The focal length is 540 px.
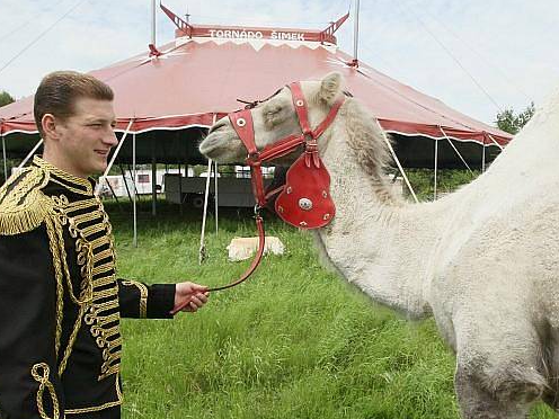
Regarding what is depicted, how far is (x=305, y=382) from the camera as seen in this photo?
370cm

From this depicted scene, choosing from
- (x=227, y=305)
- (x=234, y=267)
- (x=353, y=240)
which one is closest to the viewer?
(x=353, y=240)

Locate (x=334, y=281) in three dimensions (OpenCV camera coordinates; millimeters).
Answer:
(632, 825, 6180)

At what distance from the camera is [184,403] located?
3568mm

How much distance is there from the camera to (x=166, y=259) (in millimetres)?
7983

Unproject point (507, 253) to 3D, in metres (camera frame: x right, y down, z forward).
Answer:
(0.80, 0.16, 1.84)

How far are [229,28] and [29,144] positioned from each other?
20.4ft

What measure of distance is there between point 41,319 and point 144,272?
578 centimetres

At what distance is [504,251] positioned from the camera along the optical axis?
1.86 meters

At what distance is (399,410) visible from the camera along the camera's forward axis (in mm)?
3435

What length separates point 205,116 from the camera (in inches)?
371

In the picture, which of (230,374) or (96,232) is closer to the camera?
(96,232)

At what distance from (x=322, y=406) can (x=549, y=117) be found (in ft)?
7.33

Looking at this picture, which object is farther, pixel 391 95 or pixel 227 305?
pixel 391 95

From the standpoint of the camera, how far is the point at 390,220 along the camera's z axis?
265cm

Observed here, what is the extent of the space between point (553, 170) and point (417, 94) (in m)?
14.2

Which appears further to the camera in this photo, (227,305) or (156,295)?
(227,305)

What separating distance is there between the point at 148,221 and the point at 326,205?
10370 millimetres

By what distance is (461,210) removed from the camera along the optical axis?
7.55 ft

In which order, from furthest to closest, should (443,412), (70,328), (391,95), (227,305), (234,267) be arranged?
(391,95) → (234,267) → (227,305) → (443,412) → (70,328)

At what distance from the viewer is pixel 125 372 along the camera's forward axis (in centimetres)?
396

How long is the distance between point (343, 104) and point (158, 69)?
10892mm

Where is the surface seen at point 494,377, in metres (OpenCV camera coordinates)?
(0.76, 0.59, 1.84)
